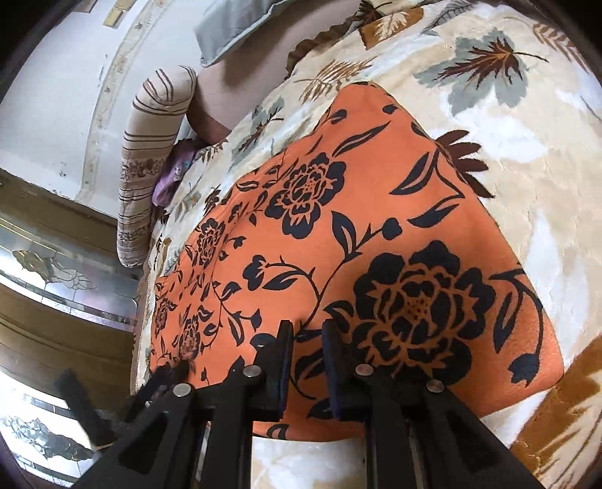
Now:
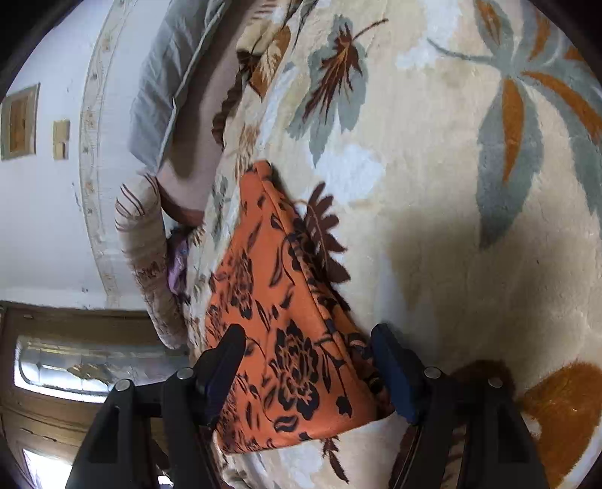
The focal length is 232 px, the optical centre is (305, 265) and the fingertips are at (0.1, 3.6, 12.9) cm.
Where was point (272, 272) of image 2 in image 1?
[403, 177]
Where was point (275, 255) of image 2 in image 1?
[418, 159]
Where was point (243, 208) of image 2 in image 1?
[329, 118]
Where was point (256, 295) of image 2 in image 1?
[339, 204]
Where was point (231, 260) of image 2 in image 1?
[275, 169]
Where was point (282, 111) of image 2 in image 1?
[413, 60]
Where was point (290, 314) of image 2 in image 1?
[436, 232]
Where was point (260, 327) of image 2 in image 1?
[326, 251]
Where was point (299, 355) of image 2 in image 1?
[435, 296]
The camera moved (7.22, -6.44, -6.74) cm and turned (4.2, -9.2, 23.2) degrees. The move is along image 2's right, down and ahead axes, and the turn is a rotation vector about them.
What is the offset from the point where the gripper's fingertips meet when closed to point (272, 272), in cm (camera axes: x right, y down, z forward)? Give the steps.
In image 1: (403, 177)
Lens distortion: large, but it mostly cancels out here
Corrected for the turn = (403, 177) rotated by (-4.2, 9.2, -23.2) degrees = (403, 150)
Parallax in x = 403 - 272 = 131 px
Pixels from centre = 403 - 305 = 98 px
Depth = (focal length × move right - pixels from centre × move ahead) / parallax = (232 × 7.22 - 98 × (-6.74)) / 131 = (1675.04 - (-660.52)) / 131 = 2335.56 / 131 = 17.8 cm
Right of the camera = (x - centre x) × depth / focal length = (272 - 305) × 17.8 / 232 = -2.5 cm
Down from the camera = (y - centre y) × depth / focal length = (272 - 265) × 17.8 / 232 = 0.5 cm
Offset = (right, down, depth) - fingertips = (-2.5, 0.5, 17.8) - (0.1, 3.6, 12.9) = (-2.6, -3.1, 4.9) cm
Between the fingers? no
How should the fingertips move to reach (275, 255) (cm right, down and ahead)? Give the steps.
In image 1: (418, 159)
Lens distortion: large, but it mostly cancels out here
Corrected for the turn = (418, 159) rotated by (-4.2, 9.2, -23.2) degrees = (410, 127)
Parallax in x = 410 - 275 = 135 px
Pixels from centre = 410 - 305 = 105 px
Depth = (focal length × move right - pixels from centre × move ahead) / parallax = (232 × 7.22 - 105 × (-6.74)) / 135 = (1675.04 - (-707.7)) / 135 = 2382.74 / 135 = 17.6 cm
Right of the camera = (x - centre x) × depth / focal length = (275 - 305) × 17.6 / 232 = -2.3 cm
Down from the camera = (y - centre y) × depth / focal length = (255 - 265) × 17.6 / 232 = -0.8 cm
Offset = (right, down, depth) - fingertips = (-2.3, -0.8, 17.6) - (0.1, 3.6, 12.9) = (-2.4, -4.4, 4.7) cm
Between the fingers? no
